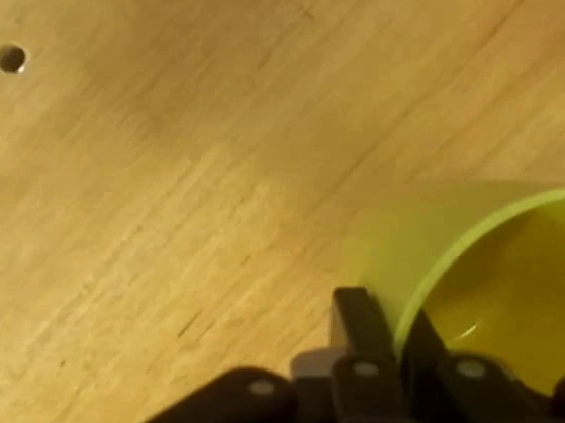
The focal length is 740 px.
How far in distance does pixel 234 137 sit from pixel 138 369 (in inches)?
3.56

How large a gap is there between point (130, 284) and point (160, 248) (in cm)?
1.7

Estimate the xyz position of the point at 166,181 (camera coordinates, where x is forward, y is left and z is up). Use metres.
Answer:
(0.257, 0.041, 0.010)

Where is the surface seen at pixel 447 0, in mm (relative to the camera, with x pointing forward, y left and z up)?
(258, -55, 71)

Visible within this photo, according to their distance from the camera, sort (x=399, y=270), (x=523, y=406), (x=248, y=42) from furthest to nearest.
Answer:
(x=248, y=42) > (x=399, y=270) > (x=523, y=406)

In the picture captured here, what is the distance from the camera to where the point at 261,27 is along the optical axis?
0.835 ft

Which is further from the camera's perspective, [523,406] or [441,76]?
[441,76]

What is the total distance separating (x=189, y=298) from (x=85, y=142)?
0.215ft

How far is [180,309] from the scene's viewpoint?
262mm

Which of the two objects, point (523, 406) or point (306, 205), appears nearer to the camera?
point (523, 406)

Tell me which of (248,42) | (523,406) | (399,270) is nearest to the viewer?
(523,406)

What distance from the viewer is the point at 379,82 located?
25.9 centimetres

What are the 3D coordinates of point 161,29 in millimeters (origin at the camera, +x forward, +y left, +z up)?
(252, 41, 61)

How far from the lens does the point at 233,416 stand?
111 millimetres

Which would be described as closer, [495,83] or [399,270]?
[399,270]

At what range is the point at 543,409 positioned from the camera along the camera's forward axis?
4.82 inches

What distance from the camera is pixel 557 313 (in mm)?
206

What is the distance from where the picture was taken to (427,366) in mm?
137

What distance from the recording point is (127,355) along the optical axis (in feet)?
0.86

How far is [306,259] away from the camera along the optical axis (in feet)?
0.87

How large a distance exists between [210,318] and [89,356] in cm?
4.6

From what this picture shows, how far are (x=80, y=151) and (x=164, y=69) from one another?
0.133ft

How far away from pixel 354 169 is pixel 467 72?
50 mm
